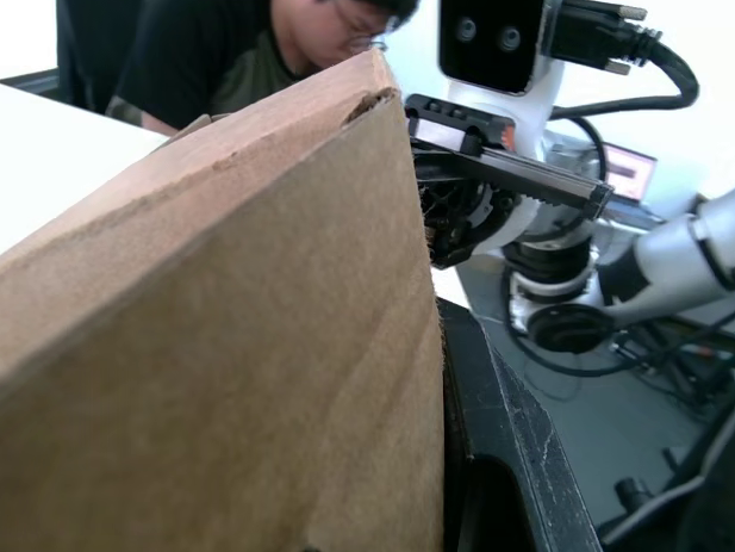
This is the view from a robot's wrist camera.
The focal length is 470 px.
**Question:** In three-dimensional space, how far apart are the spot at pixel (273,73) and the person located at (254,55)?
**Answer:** The distance from the spot at pixel (273,73) to the person located at (254,55) is 4.5 cm.

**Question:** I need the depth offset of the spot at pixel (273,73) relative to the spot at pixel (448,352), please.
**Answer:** Depth-wise, the spot at pixel (273,73) exceeds the spot at pixel (448,352) by 81.5 cm.

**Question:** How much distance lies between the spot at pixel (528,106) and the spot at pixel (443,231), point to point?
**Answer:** The direct distance between the spot at pixel (528,106) and the spot at pixel (443,231) works out to 5.9 cm.

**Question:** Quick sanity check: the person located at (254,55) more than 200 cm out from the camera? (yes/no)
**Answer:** No.

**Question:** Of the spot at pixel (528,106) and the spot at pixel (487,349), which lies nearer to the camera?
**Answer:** Between the spot at pixel (487,349) and the spot at pixel (528,106), the nearer to the camera turns out to be the spot at pixel (487,349).

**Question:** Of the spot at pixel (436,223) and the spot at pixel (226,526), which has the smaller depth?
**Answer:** From the camera's viewpoint, the closer of the spot at pixel (436,223) and the spot at pixel (226,526) is the spot at pixel (226,526).

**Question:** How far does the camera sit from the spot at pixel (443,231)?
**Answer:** The depth of the spot at pixel (443,231) is 19.1 cm.

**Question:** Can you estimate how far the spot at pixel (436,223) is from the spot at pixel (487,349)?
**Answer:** The 3D distance between the spot at pixel (487,349) and the spot at pixel (436,223) comes to 12.3 cm.

